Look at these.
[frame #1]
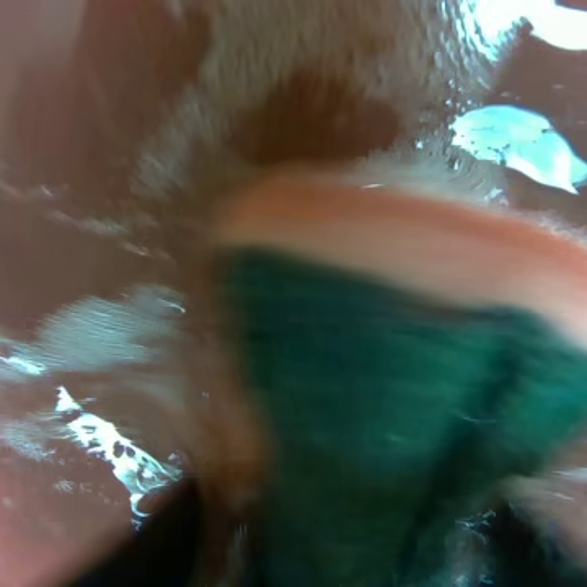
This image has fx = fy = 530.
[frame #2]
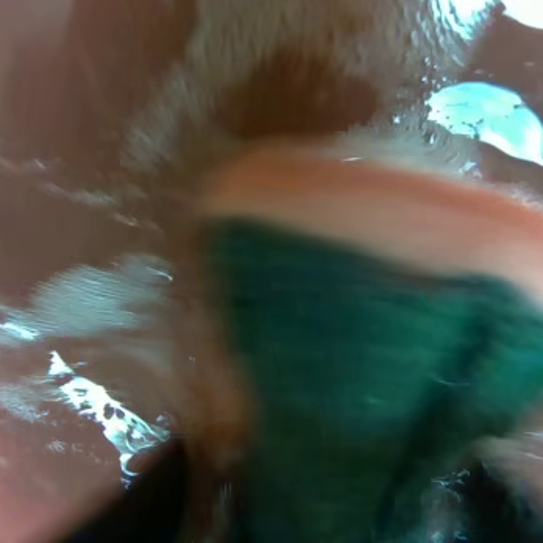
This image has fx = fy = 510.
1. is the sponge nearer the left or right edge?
right
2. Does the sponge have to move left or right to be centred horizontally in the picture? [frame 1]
left
